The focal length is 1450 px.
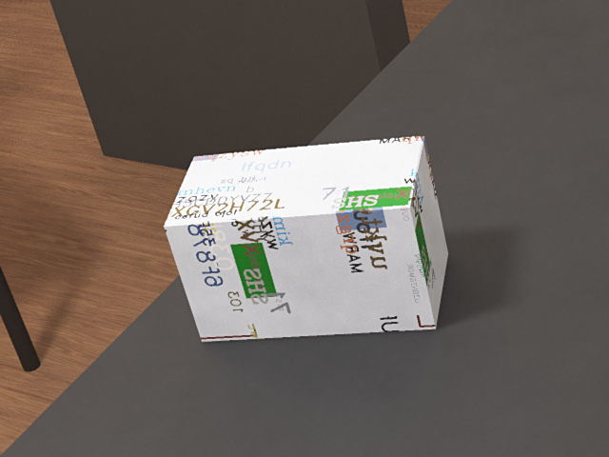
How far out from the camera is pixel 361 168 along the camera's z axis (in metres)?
0.713

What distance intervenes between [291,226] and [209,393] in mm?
94

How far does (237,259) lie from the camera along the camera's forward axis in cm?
71.4

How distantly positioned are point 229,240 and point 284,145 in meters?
1.738

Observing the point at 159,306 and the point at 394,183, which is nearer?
the point at 394,183

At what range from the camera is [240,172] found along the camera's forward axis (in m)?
0.735

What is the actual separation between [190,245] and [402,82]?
26.8 centimetres

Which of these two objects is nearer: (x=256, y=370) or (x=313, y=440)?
(x=313, y=440)

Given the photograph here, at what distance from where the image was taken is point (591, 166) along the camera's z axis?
80.7 cm

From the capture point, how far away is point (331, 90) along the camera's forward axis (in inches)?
90.68

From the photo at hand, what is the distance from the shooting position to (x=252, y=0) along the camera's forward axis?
2.282 meters

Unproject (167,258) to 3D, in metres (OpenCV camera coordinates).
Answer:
(-0.227, 0.050, 2.403)

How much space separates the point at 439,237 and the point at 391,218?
69 mm

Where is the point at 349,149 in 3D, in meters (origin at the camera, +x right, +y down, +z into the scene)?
(0.023, -0.040, 0.730)

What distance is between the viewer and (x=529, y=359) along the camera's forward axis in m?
0.685

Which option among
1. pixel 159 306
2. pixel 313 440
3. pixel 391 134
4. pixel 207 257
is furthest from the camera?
pixel 391 134

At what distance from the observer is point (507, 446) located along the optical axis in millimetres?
641
